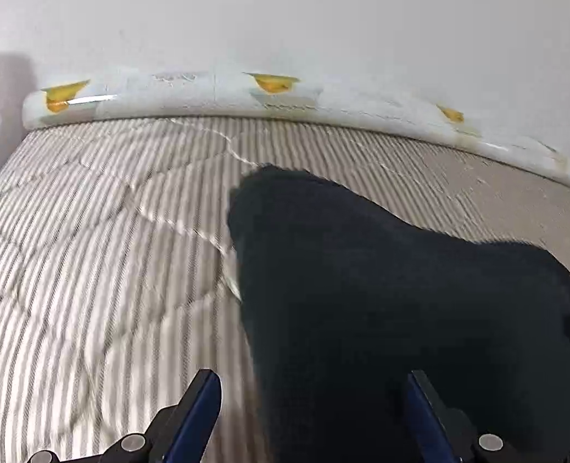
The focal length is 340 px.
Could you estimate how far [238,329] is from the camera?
176 mm

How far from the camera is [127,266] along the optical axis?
7.70 inches

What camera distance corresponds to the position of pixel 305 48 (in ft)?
1.166

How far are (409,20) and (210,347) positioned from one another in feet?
1.343

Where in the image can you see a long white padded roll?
(292, 97)

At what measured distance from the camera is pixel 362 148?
0.352 m

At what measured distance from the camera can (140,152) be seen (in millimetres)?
286

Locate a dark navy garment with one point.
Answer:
(397,324)

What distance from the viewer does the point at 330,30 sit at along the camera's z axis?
1.125ft

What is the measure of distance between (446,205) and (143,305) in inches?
10.73

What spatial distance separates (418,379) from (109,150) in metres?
0.309

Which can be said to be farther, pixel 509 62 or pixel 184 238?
pixel 509 62

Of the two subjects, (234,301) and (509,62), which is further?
(509,62)

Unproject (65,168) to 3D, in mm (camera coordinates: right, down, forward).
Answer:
(-200, -66, 260)

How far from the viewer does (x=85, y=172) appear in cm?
25.9

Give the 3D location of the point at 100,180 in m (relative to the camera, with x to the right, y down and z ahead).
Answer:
(-0.154, -0.048, 0.252)

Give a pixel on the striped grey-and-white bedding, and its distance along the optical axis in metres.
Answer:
[83, 291], 0.177 metres

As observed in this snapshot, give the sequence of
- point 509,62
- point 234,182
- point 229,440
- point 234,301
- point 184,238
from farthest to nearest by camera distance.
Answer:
point 509,62, point 234,182, point 184,238, point 234,301, point 229,440

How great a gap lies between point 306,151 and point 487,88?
30.0 cm

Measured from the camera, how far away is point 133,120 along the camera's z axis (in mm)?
327
